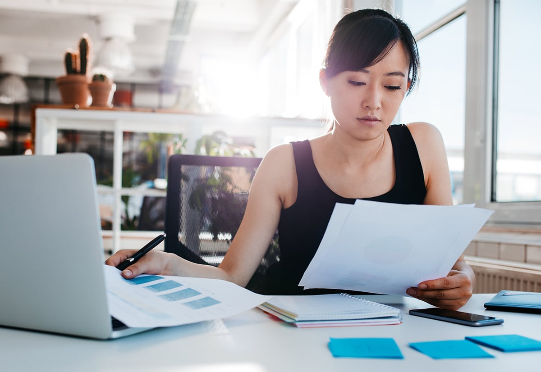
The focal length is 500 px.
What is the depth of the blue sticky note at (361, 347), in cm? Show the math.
Opposite edges: (328, 348), (399, 348)
Real size parallel to the image plane ≈ 7.7 cm
Apparent size = 399 - 328 = 71 px
Depth = focal length × real size / apparent size = 500 × 7.7 / 71 = 54.2 cm
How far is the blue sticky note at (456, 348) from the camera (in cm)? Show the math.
Opposite edges: (408, 343), (493, 357)
Real size parallel to the image plane ≈ 9.5 cm
Apparent size = √((493 - 408)² + (357 - 343)²) = 86 px
Depth = focal length × real size / apparent size = 500 × 9.5 / 86 = 55.2 cm
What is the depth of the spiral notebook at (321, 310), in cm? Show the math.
Opposite edges: (264, 312), (397, 308)
Real size parallel to the image plane ≈ 18.2 cm
Apparent size = √((397 - 264)² + (312 - 308)²) = 133 px
Depth = focal length × real size / apparent size = 500 × 18.2 / 133 = 68.4 cm
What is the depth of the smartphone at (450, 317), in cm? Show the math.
Opposite edges: (410, 310), (499, 324)
Real size parallel to the image plane ≈ 13.0 cm
Apparent size = √((499 - 410)² + (324 - 310)²) = 90 px
Depth = focal length × real size / apparent size = 500 × 13.0 / 90 = 72.2 cm
